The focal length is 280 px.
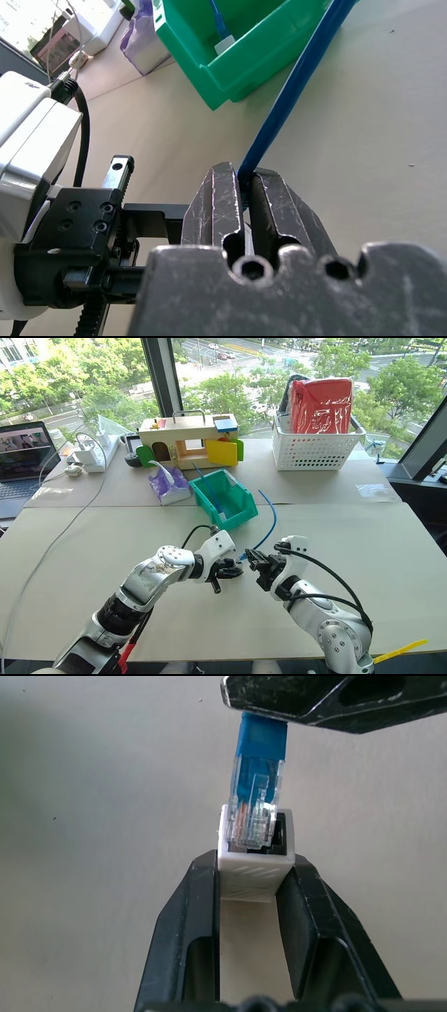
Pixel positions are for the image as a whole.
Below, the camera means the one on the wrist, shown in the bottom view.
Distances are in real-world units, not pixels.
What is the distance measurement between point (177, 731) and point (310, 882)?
97 millimetres

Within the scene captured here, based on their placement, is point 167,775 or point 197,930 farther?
point 167,775

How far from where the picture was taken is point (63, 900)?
0.325ft

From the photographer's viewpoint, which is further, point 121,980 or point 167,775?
point 167,775

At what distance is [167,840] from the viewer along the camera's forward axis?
108mm

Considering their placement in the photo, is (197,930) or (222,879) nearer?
(197,930)

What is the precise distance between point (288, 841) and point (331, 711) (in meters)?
0.034

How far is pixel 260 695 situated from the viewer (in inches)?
2.40

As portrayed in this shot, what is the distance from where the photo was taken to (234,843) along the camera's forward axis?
0.075m

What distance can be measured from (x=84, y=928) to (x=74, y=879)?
0.019m

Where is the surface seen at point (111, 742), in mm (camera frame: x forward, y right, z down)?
(125, -51, -47)

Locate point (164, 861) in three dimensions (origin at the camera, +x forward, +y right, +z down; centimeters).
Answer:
(10.5, -2.3, 0.6)

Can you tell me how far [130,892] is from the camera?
0.333 ft

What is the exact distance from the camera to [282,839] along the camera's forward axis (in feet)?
0.260

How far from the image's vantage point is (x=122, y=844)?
0.355 ft

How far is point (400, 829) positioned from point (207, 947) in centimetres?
10.5

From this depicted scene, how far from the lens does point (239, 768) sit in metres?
0.072
